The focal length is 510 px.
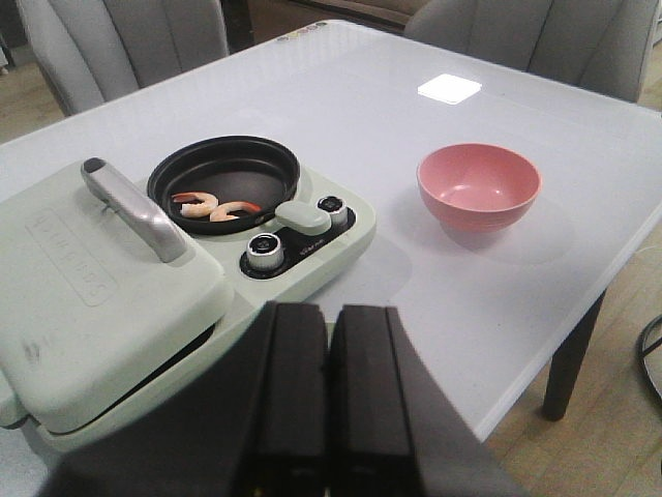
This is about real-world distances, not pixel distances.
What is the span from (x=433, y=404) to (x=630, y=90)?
102.4 cm

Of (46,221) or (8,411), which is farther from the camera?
(46,221)

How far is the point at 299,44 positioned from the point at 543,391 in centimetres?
103.5

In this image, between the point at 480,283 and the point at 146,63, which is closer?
the point at 480,283

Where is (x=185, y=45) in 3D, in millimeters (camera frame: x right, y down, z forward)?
(-386, -476, 1348)

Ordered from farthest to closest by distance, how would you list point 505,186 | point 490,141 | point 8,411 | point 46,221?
1. point 490,141
2. point 505,186
3. point 46,221
4. point 8,411

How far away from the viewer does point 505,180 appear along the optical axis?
0.620 metres

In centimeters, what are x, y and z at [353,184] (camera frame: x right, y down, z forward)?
(2.8, -5.4, 67.0)

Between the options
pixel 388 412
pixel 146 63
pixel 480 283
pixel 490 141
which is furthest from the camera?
pixel 146 63

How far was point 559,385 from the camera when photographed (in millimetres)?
1136

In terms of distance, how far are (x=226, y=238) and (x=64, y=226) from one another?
0.468 ft

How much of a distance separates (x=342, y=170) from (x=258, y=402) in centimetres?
63.0

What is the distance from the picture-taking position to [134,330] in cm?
37.1

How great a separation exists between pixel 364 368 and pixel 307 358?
0.011 metres

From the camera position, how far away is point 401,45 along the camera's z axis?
1021mm

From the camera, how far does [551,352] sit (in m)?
0.465

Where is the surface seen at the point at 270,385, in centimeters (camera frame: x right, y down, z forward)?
(-1.0, 2.7, 8.4)

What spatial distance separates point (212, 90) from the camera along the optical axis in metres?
0.905

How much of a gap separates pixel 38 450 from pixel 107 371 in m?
0.126

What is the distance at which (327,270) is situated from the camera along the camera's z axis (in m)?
0.486

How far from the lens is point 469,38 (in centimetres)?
119.1

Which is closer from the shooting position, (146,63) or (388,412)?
(388,412)

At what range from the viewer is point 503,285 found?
525 millimetres
